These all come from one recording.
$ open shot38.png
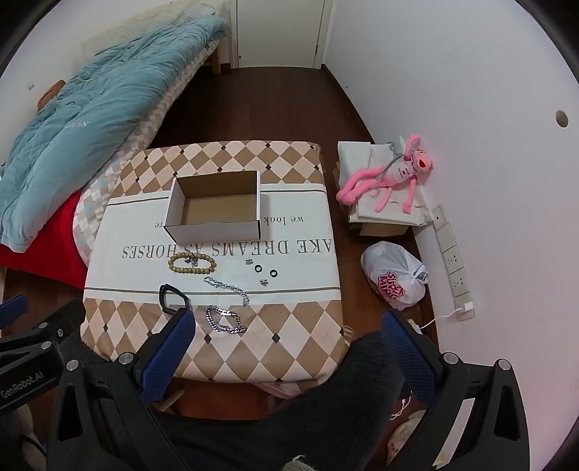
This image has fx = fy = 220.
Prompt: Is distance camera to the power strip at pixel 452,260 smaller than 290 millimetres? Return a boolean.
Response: false

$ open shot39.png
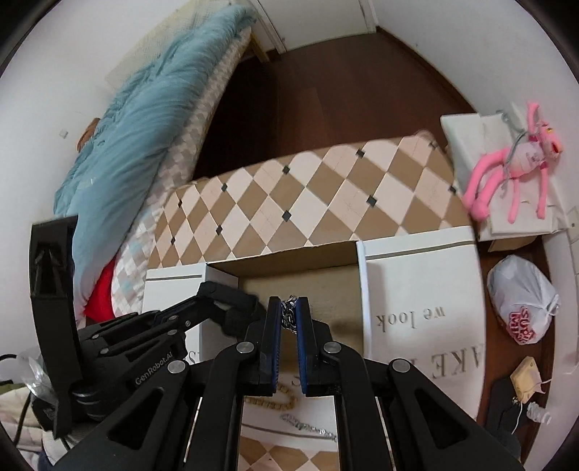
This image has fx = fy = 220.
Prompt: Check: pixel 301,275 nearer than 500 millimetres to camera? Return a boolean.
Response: true

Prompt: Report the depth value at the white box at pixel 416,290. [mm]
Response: approx. 222 millimetres

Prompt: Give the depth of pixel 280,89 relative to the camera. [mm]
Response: approx. 1211 millimetres

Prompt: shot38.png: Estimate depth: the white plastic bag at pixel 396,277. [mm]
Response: approx. 723 millimetres

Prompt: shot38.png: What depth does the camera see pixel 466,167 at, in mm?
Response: approx. 541 millimetres

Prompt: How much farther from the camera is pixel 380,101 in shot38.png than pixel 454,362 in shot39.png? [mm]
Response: 818 millimetres

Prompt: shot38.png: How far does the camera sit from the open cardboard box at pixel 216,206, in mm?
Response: approx. 466 millimetres

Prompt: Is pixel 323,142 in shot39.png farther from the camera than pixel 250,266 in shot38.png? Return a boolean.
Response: true

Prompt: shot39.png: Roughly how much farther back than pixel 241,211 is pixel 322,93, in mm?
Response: approx. 701 millimetres

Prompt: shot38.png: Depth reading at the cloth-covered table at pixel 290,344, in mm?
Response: approx. 363 millimetres

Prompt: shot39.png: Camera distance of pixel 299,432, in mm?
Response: approx. 209 millimetres

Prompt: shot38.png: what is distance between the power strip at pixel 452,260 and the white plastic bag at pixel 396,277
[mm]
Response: approx. 240 millimetres

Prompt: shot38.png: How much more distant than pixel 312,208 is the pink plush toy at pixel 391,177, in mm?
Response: approx. 338 millimetres

